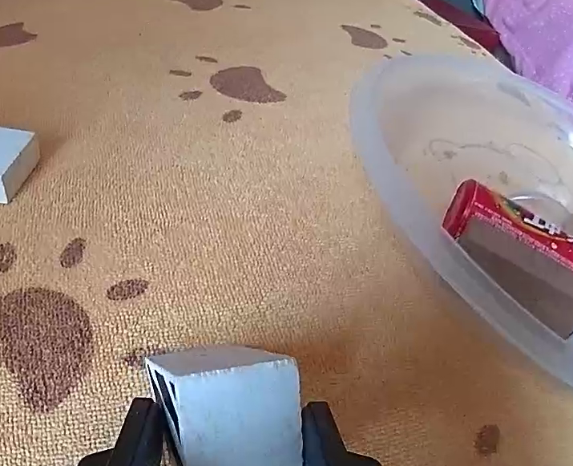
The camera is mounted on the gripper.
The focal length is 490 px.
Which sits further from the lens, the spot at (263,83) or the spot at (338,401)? That would be the spot at (263,83).
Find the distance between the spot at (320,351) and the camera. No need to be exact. Roughly 16 cm.
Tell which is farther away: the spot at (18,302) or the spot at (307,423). The spot at (18,302) is further away.
